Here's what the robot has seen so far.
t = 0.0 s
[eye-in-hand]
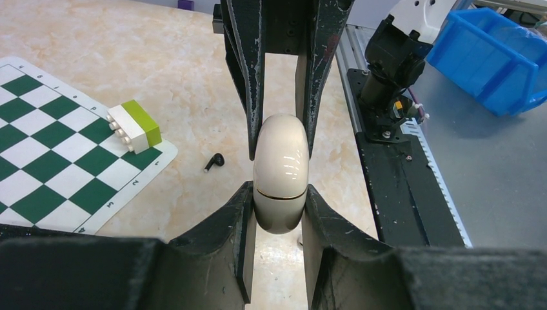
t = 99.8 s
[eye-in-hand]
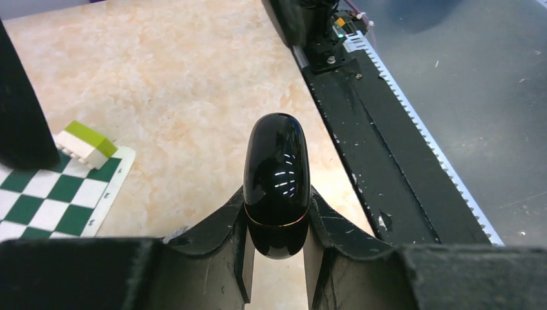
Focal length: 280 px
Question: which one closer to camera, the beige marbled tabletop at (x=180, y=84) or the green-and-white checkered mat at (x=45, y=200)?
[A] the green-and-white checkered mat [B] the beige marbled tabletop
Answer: [A] the green-and-white checkered mat

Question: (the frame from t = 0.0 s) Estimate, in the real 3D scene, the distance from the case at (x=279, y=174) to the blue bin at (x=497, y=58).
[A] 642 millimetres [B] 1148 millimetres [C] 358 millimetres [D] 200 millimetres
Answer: [A] 642 millimetres

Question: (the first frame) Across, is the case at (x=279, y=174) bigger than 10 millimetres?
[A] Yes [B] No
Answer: [A] Yes

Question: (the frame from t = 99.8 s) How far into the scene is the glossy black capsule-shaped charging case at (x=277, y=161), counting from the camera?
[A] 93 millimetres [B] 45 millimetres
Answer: [A] 93 millimetres

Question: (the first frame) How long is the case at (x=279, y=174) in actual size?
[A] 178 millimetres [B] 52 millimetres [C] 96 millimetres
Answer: [B] 52 millimetres

